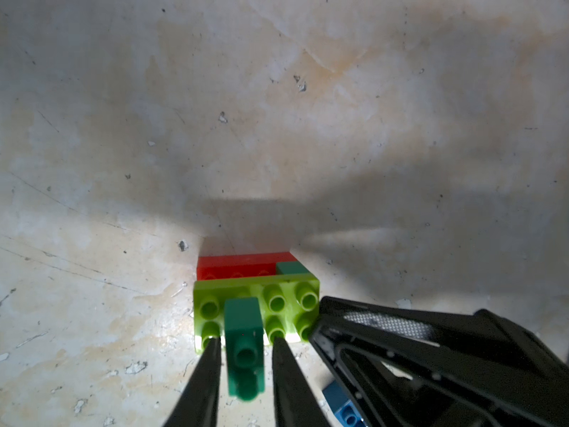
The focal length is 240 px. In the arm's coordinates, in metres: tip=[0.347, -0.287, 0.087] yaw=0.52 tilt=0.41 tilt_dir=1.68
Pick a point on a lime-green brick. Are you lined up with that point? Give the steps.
Lime-green brick: pixel (289, 300)
Going straight down, the gripper lands at: (250, 349)
Gap right in the picture ~ 0.023 m
Gap up in the picture ~ 0.009 m
Picture right, in the arm's axes = (cos(yaw), sin(yaw)) = (cos(0.52), sin(0.52)) = (0.868, 0.497)
Picture up, in the arm's axes = (-sin(yaw), cos(yaw)) = (-0.497, 0.868)
Move = gap right * picture right + gap up * picture up = 0.023 * (0.868, 0.497) + 0.009 * (-0.497, 0.868) = (0.015, 0.019) m
Target = tip + move = (0.347, -0.287) + (0.015, 0.019) = (0.362, -0.268) m
Distance to move = sqrt(0.015**2 + 0.019**2) = 0.024 m
Lined up (within 0.02 m)? 0.024 >= 0.02, so no
